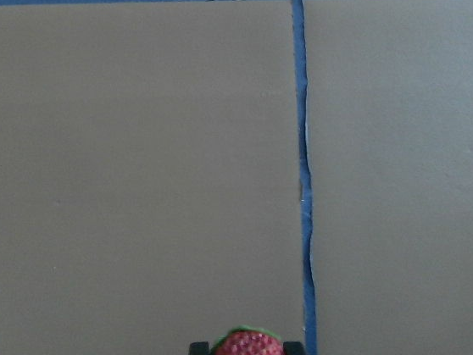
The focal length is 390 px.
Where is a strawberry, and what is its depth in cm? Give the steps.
Location: (246, 340)
Edges: (219, 340), (280, 340)
Size in pixels = 280 - 219 = 61 px
True size ≈ 2.4 cm
Depth = focal length · true size / size in pixels = 390 · 2.4 / 61 = 15.3 cm
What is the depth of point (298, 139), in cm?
31.7
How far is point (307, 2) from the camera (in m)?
0.318
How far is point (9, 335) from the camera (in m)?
0.300
